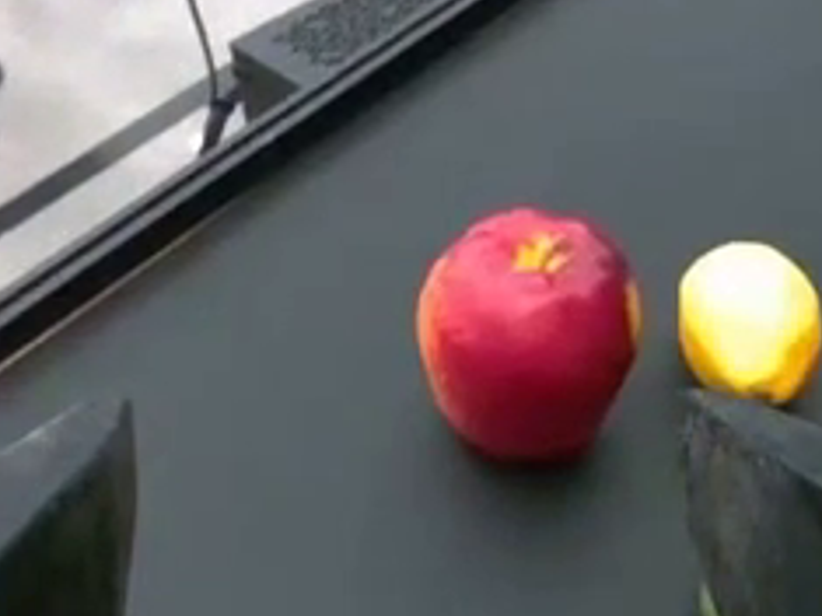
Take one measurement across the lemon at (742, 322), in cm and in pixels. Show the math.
Actual size ≈ 4.8 cm
Opposite edges: (680, 322), (820, 322)
Size in the image = 820 - 680 = 140 px
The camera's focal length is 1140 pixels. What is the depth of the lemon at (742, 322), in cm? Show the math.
Distance = focal length * actual size / size in the image = 1140 * 4.8 / 140 = 39.1 cm
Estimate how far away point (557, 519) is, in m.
0.403
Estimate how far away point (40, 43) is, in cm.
241.5
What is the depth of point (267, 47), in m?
1.190
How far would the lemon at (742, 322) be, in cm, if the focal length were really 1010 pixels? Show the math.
Distance = focal length * actual size / size in the image = 1010 * 4.8 / 140 = 34.6 cm
